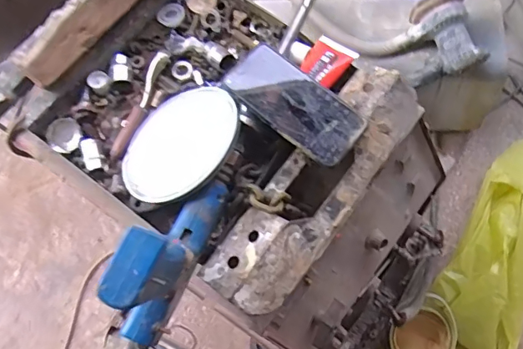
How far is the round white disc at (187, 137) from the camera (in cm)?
55.0
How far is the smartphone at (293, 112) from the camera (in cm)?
54.6
